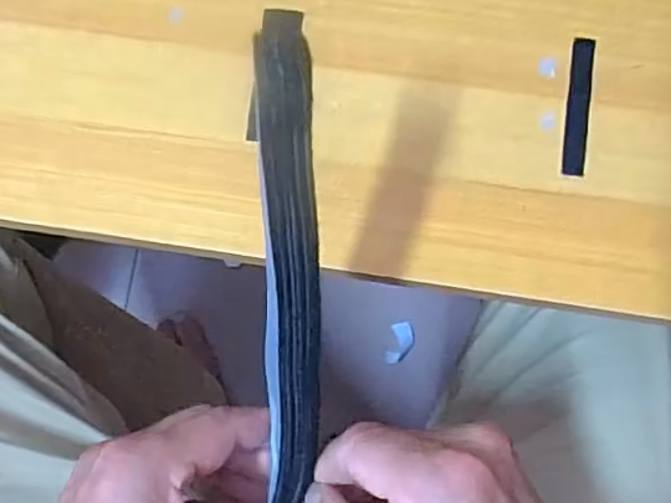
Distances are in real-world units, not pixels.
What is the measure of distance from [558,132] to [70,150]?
22.9 cm

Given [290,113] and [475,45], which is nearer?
[290,113]

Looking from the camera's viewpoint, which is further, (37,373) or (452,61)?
(37,373)

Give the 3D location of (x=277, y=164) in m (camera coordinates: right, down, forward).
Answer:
(-0.018, -0.027, 0.218)

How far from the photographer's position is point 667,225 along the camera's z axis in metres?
0.333

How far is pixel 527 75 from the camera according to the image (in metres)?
0.350

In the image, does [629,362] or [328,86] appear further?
[629,362]

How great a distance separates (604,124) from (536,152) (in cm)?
3.6

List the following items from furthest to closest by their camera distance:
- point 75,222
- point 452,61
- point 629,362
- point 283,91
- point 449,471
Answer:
point 629,362, point 452,61, point 75,222, point 449,471, point 283,91

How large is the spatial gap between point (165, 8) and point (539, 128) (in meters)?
0.189

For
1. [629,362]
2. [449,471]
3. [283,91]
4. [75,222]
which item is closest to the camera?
[283,91]

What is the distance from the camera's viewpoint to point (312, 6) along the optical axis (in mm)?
351

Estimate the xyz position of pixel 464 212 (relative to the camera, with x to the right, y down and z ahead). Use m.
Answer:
(0.058, -0.018, 0.329)

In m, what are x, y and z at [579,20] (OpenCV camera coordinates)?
(0.119, -0.113, 0.358)

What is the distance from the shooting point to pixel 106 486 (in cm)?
23.7

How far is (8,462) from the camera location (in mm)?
362

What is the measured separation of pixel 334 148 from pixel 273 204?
11.5 centimetres

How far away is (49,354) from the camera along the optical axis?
412 mm

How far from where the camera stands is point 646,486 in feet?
1.215

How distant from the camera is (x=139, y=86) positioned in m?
0.335

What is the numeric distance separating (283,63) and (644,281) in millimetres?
200

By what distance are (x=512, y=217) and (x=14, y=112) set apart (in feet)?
0.780

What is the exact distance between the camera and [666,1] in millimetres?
365
